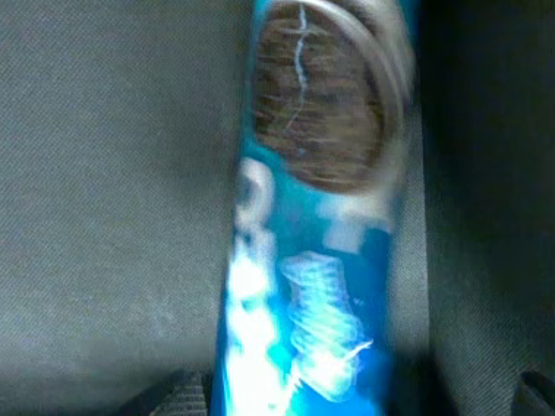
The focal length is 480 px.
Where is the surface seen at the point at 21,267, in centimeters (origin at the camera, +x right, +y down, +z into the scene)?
(-7.6, 1.8, 15.6)

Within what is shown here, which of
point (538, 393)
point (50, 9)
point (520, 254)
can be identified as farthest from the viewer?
point (50, 9)

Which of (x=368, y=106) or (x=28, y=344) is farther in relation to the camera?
(x=28, y=344)

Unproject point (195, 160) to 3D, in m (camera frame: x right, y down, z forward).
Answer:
(-0.025, -0.015, 0.154)

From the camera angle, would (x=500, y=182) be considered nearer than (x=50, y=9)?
Yes

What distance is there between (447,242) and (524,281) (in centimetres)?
4.2

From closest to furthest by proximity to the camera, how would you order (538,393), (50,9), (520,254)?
(538,393)
(520,254)
(50,9)

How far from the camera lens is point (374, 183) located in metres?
0.11

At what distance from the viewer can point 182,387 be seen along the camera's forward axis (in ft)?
0.30

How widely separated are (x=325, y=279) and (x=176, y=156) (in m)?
0.07

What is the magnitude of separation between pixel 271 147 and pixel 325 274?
3.1cm

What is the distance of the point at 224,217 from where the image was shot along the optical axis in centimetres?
15.7

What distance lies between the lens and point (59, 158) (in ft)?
0.50

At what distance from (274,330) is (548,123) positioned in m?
0.07

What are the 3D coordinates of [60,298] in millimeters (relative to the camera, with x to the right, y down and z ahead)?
(-66, 28, 158)

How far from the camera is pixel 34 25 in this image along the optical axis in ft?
0.48

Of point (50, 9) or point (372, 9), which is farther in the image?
point (50, 9)

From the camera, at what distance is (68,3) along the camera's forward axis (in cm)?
14.5

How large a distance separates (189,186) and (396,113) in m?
0.07

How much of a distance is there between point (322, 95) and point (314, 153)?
0.01 meters

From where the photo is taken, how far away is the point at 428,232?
153 millimetres

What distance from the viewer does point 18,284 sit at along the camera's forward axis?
0.16 meters

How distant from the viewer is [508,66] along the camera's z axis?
0.10 metres
